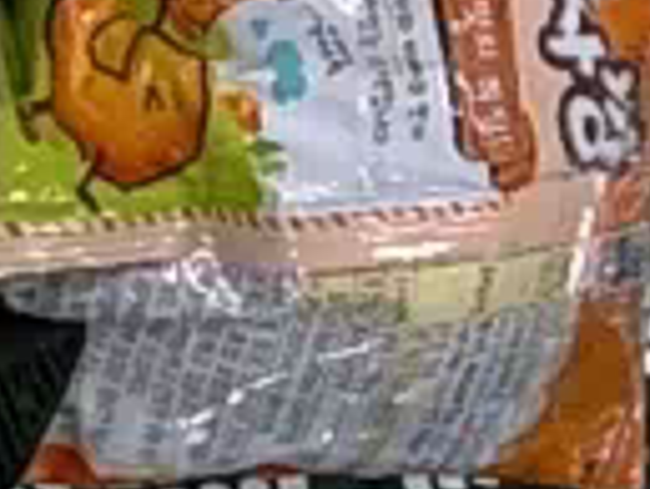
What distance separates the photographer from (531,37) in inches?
8.14

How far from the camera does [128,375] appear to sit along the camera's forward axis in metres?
0.199

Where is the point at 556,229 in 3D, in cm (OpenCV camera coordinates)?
(4.7, -0.3, 21.8)

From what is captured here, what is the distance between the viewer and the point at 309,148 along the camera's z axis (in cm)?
18.8

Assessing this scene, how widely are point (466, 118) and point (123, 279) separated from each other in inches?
2.66

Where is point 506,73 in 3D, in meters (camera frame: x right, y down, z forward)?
(0.035, -0.033, 0.204)

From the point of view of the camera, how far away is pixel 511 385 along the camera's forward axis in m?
0.240

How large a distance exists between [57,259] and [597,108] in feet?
0.358

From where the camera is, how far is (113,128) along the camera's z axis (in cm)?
17.7

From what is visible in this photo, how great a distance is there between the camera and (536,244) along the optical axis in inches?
8.55

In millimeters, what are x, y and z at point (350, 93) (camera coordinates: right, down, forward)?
(5, -26, 189)

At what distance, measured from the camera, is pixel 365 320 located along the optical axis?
0.679 feet

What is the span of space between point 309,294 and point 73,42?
60 mm

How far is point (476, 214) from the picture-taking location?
0.676 feet

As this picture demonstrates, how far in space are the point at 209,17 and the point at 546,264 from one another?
8.7 cm

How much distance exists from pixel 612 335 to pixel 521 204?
56 millimetres

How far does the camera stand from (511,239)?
0.213 metres
